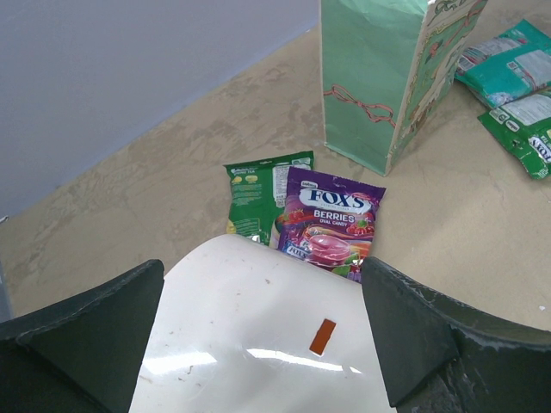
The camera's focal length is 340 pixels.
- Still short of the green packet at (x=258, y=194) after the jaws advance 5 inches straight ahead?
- yes
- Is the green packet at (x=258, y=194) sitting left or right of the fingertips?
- left
